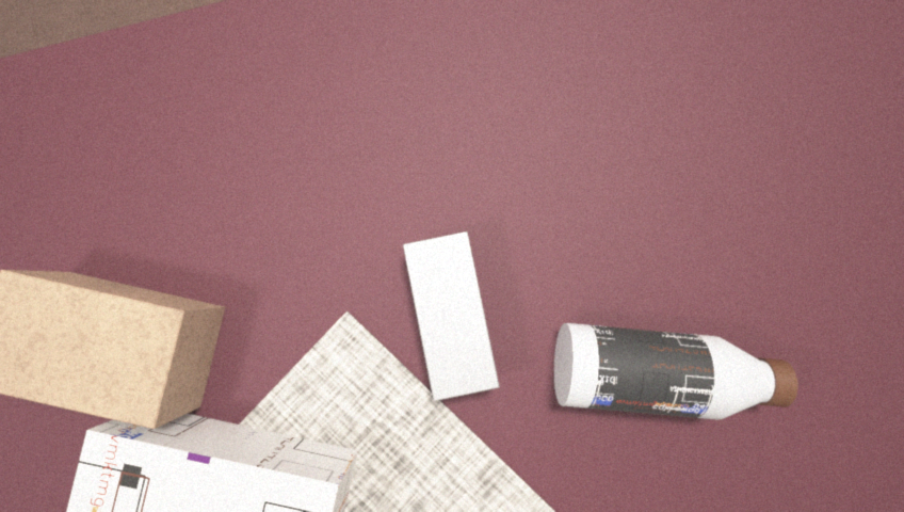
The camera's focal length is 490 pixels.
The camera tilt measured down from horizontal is 87°.
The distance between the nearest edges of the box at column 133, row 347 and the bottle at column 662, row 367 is 23.3 centimetres.
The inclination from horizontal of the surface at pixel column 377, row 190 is 0°.
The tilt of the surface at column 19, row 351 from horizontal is 0°.
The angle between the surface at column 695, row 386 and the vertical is 83°.
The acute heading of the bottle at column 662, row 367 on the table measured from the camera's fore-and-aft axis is 86°.
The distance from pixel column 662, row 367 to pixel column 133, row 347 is 31.3 centimetres.
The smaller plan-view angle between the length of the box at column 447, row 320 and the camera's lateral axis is 79°.
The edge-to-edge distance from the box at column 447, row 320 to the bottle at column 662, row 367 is 4.1 centimetres.
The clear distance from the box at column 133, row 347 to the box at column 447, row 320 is 13.3 centimetres.
